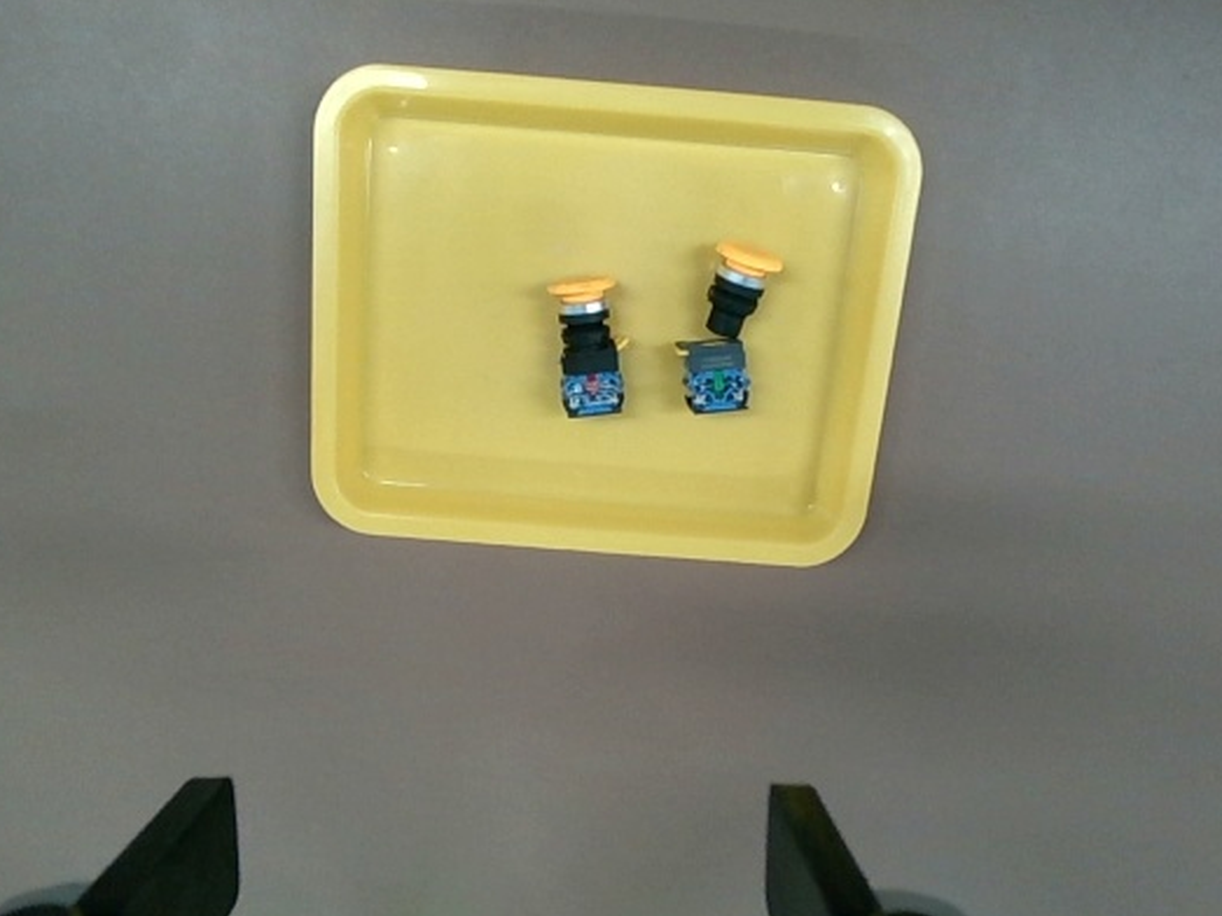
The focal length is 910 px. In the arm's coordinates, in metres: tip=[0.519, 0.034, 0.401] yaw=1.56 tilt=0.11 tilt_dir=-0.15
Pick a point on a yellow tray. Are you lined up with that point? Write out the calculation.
Yellow tray: at (468, 188)
Going straight down, the gripper lands at: (557, 427)
Offset right in the image ≈ -0.050 m
Offset up in the image ≈ 0.140 m
Image right, in the arm's axes = (cos(yaw), sin(yaw)) = (cos(1.56), sin(1.56)) = (0.011, 1.000)
Image up, in the arm's axes = (-sin(yaw), cos(yaw)) = (-1.000, 0.011)
Move = offset right × image right + offset up × image up = -0.050 × (0.011, 1.000) + 0.140 × (-1.000, 0.011) = (-0.141, -0.048) m
New position = tip + move = (0.519, 0.034) + (-0.141, -0.048) = (0.378, -0.014) m
Distance to move = √((-0.141)² + (-0.048)²) = 0.149 m
Lined up (within 0.02 m)? 0.149 ≥ 0.02, so no
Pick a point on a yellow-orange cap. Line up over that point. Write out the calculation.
Yellow-orange cap: at (744, 258)
Going straight down, the gripper lands at: (557, 427)
Offset right in the image ≈ 0.105 m
Offset up in the image ≈ 0.100 m
Image right, in the arm's axes = (cos(yaw), sin(yaw)) = (cos(1.56), sin(1.56)) = (0.011, 1.000)
Image up, in the arm's axes = (-sin(yaw), cos(yaw)) = (-1.000, 0.011)
Move = offset right × image right + offset up × image up = 0.105 × (0.011, 1.000) + 0.100 × (-1.000, 0.011) = (-0.099, 0.106) m
New position = tip + move = (0.519, 0.034) + (-0.099, 0.106) = (0.420, 0.140) m
Distance to move = √((-0.099)² + 0.106²) = 0.145 m
Already lined up (within 0.02 m)? 0.145 ≥ 0.02, so no
